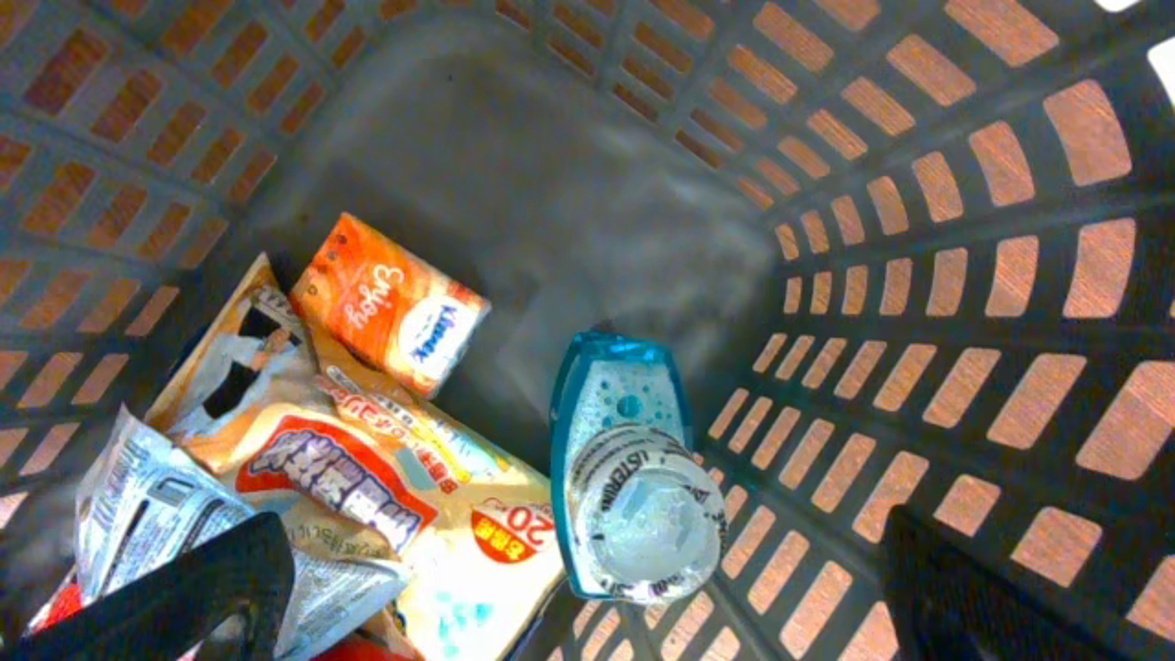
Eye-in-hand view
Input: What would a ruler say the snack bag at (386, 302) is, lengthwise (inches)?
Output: That's around 3.0 inches.
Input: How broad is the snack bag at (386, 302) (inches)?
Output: I'd estimate 1.9 inches.
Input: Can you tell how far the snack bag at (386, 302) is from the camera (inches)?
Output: The depth is 10.1 inches.
